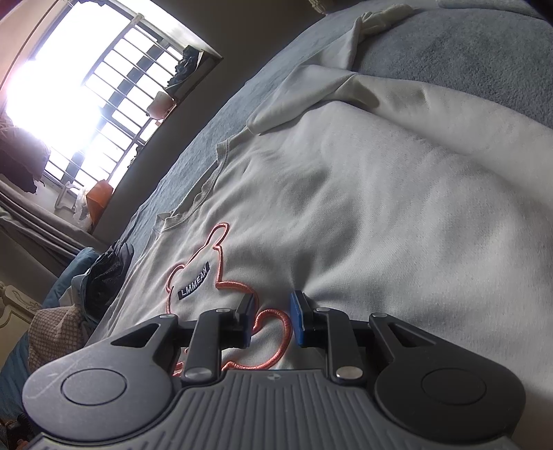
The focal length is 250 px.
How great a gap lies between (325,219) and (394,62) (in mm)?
198

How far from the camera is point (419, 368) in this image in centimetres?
5.3

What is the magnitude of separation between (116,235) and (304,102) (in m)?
1.68

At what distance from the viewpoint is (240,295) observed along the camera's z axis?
0.572 ft

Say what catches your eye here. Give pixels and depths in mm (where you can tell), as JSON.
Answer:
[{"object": "grey bed", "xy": [466, 51]}, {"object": "barred window", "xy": [104, 97]}, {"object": "cream sweatshirt", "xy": [362, 207], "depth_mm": 134}]

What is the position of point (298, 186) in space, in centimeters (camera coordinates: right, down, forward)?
(1.8, -3.8, 18.8)

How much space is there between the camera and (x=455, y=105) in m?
0.10

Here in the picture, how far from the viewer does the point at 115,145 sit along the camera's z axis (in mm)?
1819

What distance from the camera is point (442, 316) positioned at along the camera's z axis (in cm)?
8.1

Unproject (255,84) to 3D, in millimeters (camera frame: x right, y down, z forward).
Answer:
(-48, -390, 573)

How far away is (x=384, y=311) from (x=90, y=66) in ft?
8.23

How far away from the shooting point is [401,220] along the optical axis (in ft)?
0.37

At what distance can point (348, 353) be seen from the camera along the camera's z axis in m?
0.06

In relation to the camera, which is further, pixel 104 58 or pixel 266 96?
pixel 104 58

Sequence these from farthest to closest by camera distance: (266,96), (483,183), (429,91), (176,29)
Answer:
(176,29) > (266,96) > (429,91) > (483,183)

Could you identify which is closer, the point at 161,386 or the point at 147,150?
the point at 161,386

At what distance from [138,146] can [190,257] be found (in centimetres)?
208.8

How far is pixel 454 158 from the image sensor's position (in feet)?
0.32
